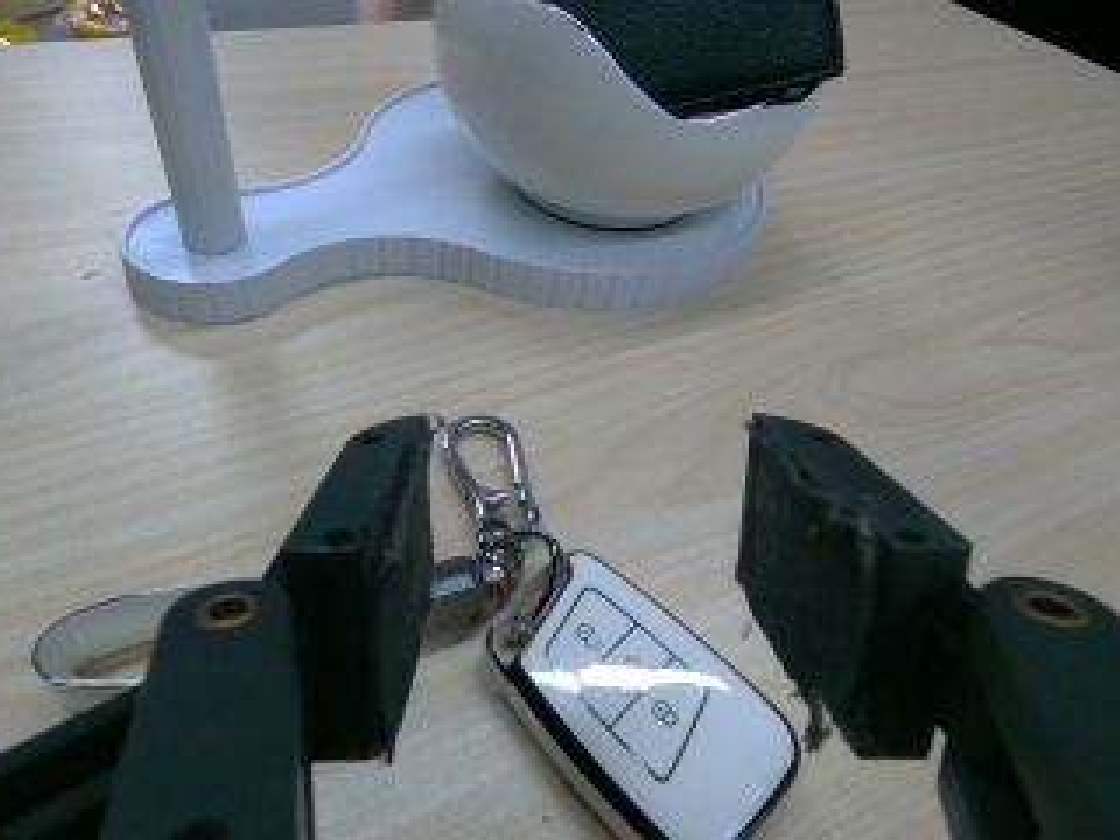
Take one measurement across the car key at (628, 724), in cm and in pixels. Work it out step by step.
Physical size ~ 3.9 cm
Endpoints: (574, 785), (703, 642)
Size in the image = sqrt((703 - 574)**2 + (785 - 642)**2) = 193 px
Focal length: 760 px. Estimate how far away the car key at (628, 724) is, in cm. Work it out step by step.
Distance from the camera = focal length * physical size / size in the image = 760 * 3.9 / 193 = 15.4 cm
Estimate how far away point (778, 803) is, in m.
0.144
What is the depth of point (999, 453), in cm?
23.7
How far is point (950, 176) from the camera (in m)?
0.368
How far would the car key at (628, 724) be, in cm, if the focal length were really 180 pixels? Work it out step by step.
Distance from the camera = focal length * physical size / size in the image = 180 * 3.9 / 193 = 3.6 cm
